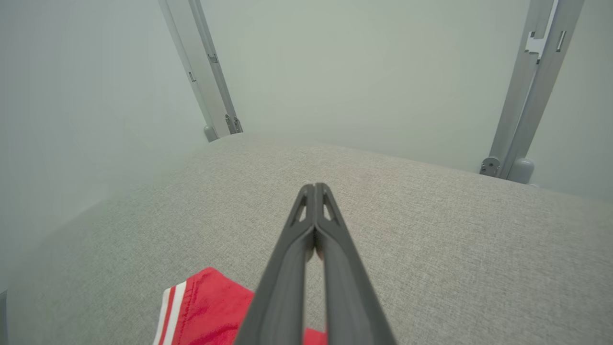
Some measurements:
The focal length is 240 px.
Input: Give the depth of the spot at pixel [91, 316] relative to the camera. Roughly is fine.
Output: Approximately 22 cm.
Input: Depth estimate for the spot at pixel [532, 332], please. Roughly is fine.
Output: It's 15 cm away.
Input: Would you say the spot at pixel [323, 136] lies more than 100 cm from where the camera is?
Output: No.
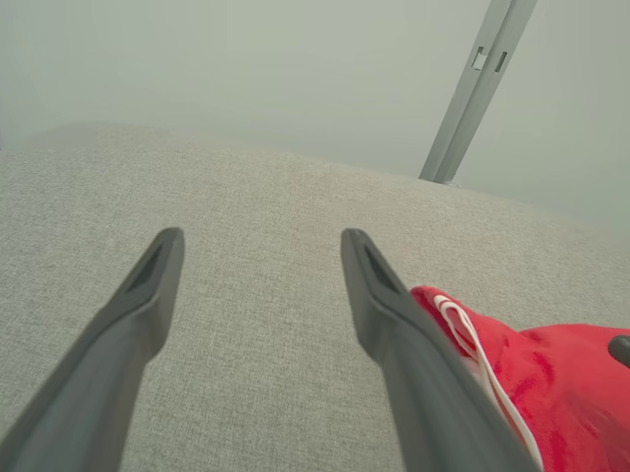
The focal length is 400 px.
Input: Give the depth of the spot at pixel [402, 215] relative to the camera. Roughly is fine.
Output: Approximately 39 cm.
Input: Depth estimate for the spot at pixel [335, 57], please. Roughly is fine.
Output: It's 67 cm away.
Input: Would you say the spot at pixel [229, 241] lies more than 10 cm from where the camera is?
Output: Yes.
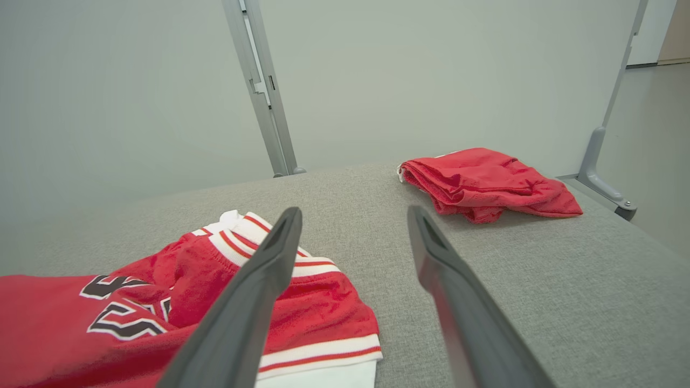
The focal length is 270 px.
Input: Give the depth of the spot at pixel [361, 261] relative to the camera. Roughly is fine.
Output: Approximately 26 cm.
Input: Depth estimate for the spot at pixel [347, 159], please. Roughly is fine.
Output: It's 74 cm away.
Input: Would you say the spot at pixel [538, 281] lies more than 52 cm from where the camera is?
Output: No.
